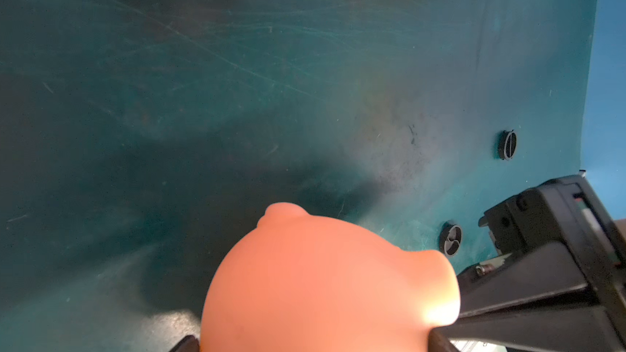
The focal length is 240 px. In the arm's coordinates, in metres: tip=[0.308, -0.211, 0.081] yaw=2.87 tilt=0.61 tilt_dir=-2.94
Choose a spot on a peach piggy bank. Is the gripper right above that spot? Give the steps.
Peach piggy bank: at (325, 305)
Spot straight below the gripper: (311, 329)
Gap right in the image ≈ -0.002 m
Gap up in the image ≈ 0.019 m
Image right, in the arm's axes = (cos(yaw), sin(yaw)) = (cos(2.87), sin(2.87)) = (-0.963, 0.268)
Image up, in the arm's axes = (-sin(yaw), cos(yaw)) = (-0.268, -0.963)
Move = gap right × image right + gap up × image up = -0.002 × (-0.963, 0.268) + 0.019 × (-0.268, -0.963) = (-0.003, -0.019) m
Goal = tip + move = (0.308, -0.211) + (-0.003, -0.019) = (0.305, -0.230) m
Distance to move = √((-0.003)² + (-0.019)²) = 0.019 m
Lined up (within 0.02 m)? 0.019 < 0.02, so yes
